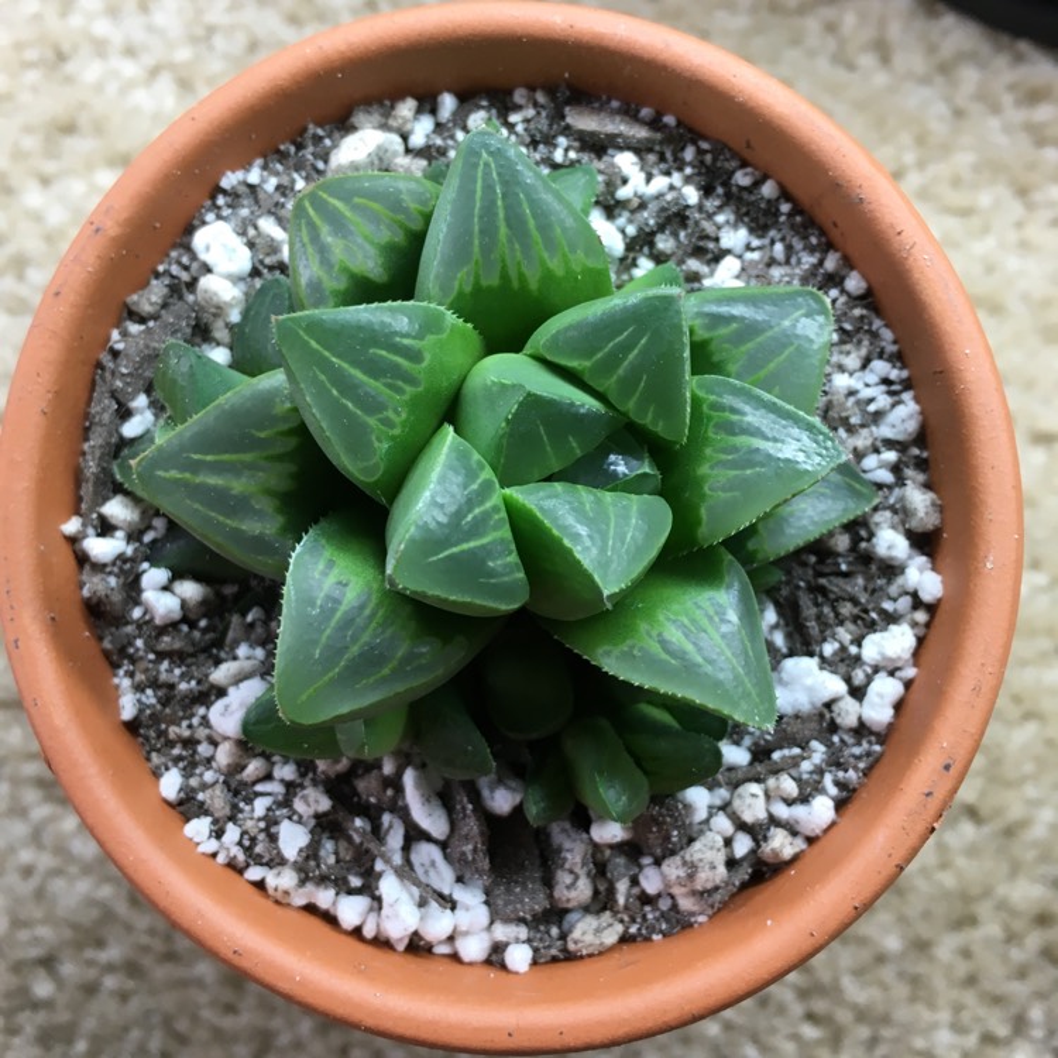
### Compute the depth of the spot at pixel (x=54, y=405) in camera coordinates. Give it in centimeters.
About 20.0 cm.

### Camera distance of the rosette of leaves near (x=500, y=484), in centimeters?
Looks like 16.1 cm.

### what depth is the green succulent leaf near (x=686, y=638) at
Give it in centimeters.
About 16.4 cm.

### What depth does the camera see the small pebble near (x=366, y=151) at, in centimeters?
That's 20.9 cm.

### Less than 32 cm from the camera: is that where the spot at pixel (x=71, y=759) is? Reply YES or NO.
YES.

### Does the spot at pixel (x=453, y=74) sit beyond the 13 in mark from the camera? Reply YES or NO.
NO.

